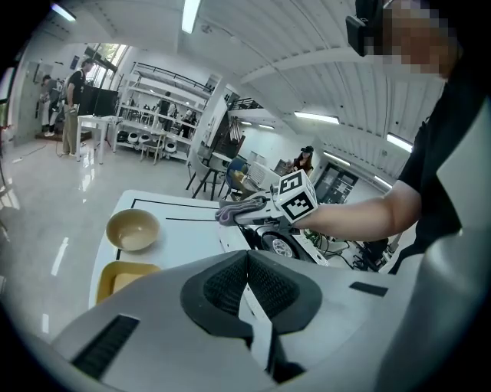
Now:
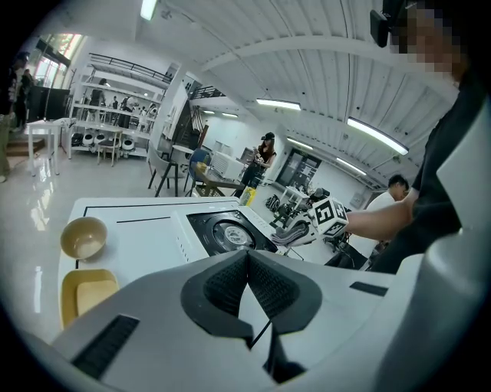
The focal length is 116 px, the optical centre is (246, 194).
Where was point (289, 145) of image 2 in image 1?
[325, 160]
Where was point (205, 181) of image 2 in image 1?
[242, 189]
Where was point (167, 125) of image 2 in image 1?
[207, 133]
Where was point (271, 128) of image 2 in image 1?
[308, 141]
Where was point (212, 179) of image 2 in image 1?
[248, 188]
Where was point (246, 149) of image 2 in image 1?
[281, 161]
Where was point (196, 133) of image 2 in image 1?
[233, 143]
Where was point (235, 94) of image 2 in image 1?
[273, 106]
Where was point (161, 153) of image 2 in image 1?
[202, 158]
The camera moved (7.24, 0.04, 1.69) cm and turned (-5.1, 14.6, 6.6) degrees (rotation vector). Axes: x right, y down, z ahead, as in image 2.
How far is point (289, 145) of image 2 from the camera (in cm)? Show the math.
Same point in image 1: (325, 160)
Lens distortion: too large to triangulate
Estimated depth ≈ 564.0 cm
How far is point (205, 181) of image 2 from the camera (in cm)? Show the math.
Same point in image 1: (242, 189)
Lens distortion: small
Corrected for the turn = (242, 189) rotated by (5.1, -14.6, -6.6) degrees = (210, 180)
Parallax in x = 210 - 205 = 5 px, too small to triangulate
Estimated depth ≈ 128.0 cm
